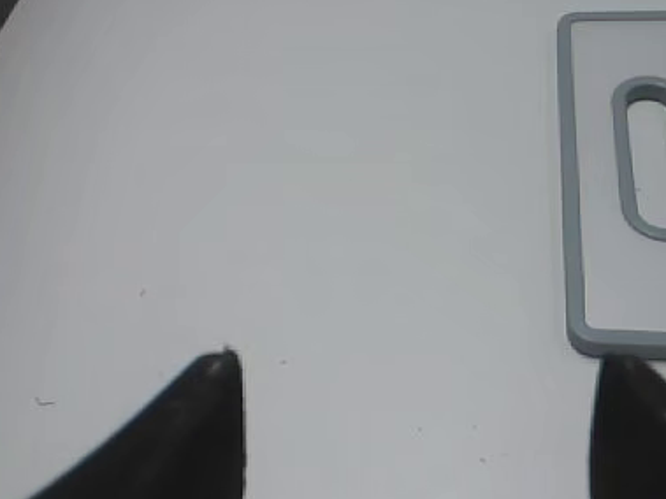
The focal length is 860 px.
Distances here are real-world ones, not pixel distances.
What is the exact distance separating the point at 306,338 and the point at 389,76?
0.589 feet

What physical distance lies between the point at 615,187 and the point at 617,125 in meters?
0.04

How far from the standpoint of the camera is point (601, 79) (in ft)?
1.54

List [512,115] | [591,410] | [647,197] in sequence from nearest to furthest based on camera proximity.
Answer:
[591,410]
[647,197]
[512,115]

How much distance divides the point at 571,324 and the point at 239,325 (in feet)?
0.50

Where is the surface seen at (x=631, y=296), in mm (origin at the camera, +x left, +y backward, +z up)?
(-134, -381, -21)

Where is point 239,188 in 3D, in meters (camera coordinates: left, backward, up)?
(0.049, -0.463, 0.033)

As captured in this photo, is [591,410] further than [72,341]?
No

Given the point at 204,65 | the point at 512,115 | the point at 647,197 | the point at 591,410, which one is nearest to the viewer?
the point at 591,410

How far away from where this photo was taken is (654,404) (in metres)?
0.11

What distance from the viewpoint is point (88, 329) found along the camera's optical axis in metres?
0.42

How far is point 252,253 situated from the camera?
1.427ft

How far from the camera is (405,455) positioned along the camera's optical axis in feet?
1.17

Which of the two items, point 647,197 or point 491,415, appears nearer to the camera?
point 491,415

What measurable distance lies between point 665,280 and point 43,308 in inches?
11.61

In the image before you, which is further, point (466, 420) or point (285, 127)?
point (285, 127)

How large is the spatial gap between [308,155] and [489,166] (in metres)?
0.10

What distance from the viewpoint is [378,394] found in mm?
376

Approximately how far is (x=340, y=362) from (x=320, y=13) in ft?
0.85

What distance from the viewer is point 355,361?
0.39 metres

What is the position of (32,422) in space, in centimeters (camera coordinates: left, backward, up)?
(13.0, -39.8, -7.5)

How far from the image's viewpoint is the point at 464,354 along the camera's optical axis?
38.0cm

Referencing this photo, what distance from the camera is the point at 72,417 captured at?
0.39m
